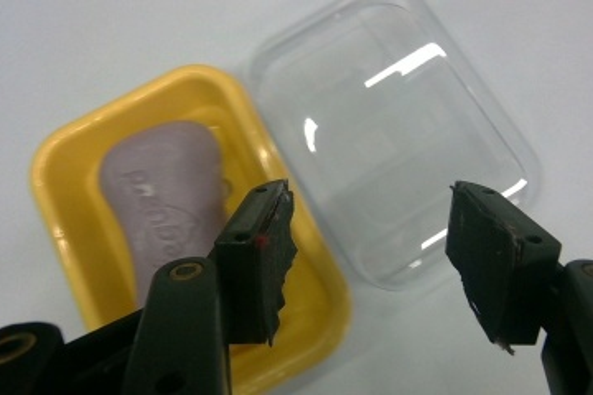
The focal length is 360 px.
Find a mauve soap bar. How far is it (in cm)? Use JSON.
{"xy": [165, 198], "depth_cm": 13.0}
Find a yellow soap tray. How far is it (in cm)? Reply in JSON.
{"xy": [73, 165], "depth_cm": 15.1}
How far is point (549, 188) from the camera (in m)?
0.167
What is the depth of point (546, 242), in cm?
7.0
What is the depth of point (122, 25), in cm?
18.9
